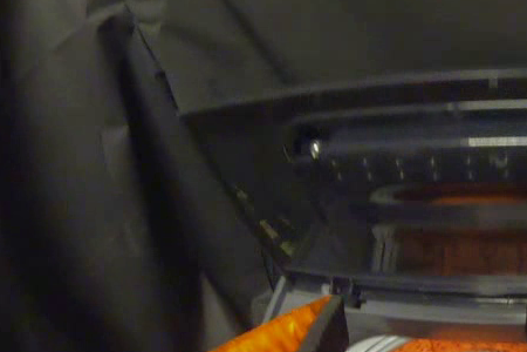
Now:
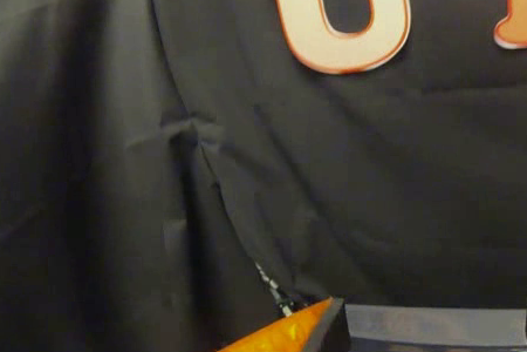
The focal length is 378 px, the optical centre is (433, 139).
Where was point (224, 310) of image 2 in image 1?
[189, 233]
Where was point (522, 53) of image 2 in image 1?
out of view
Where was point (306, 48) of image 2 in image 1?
out of view
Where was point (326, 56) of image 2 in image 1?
out of view
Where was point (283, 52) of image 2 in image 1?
out of view
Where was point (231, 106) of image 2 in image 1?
out of view
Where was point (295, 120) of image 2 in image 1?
out of view
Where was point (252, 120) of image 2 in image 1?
out of view
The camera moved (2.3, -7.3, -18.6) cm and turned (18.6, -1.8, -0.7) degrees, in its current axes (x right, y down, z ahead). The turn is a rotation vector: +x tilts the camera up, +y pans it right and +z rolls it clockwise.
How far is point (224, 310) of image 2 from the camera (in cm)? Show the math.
Match in image 1: (189, 233)
Lens distortion: too large to triangulate
Depth ≈ 76.6 cm
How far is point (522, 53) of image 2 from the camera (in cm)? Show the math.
Match in image 1: out of view, so can't triangulate
Depth ≈ 58.9 cm
